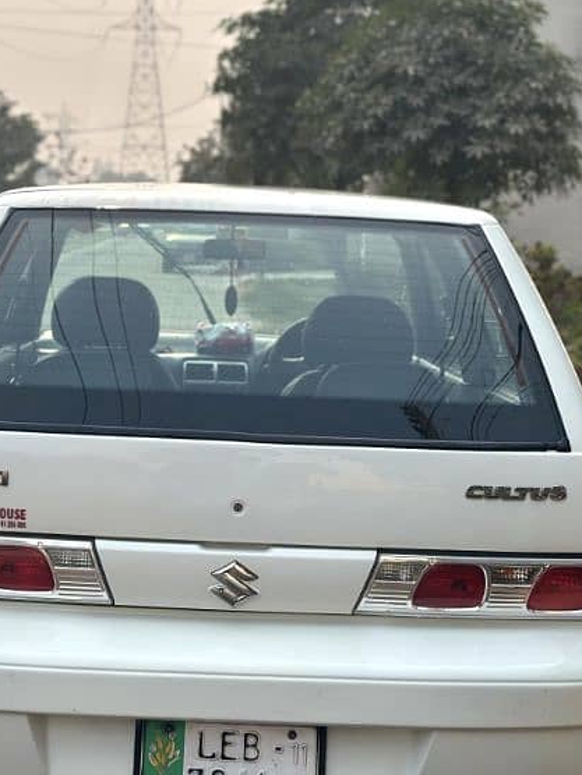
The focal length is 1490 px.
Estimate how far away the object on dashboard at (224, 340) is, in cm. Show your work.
Opposite edges: (195, 340), (253, 340)
True span ≈ 14.1 cm
Apparent span = 253 - 195 = 58 px
Depth = focal length * true span / apparent span = 1490 * 14.1 / 58 = 362.2 cm
